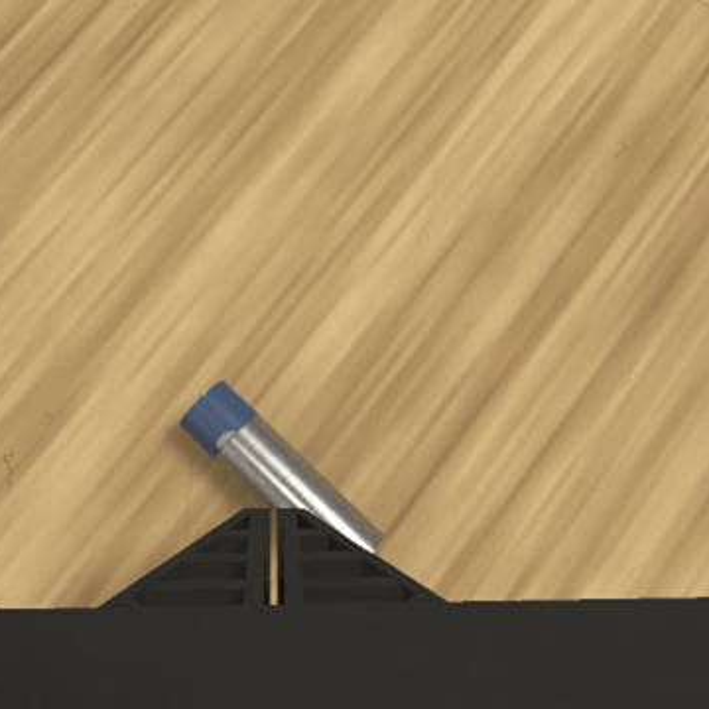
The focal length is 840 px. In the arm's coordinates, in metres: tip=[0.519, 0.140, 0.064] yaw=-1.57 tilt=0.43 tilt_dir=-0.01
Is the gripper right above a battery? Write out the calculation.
Battery: at (270, 463)
Where the gripper would land: (272, 525)
Gap right in the picture ≈ 0.000 m
Gap up in the picture ≈ 0.013 m
Picture right, in the arm's axes = (cos(yaw), sin(yaw)) = (cos(-1.57), sin(-1.57)) = (0.001, -1.000)
Picture up, in the arm's axes = (-sin(yaw), cos(yaw)) = (1.000, 0.001)
Move = gap right × picture right + gap up × picture up = 0.000 × (0.001, -1.000) + 0.013 × (1.000, 0.001) = (0.013, 0.000) m
Target = tip + move = (0.519, 0.140) + (0.013, 0.000) = (0.532, 0.140) m
Distance to move = √(0.013² + 0.000²) = 0.013 m
Lined up (within 0.02 m)? 0.013 < 0.02, so yes
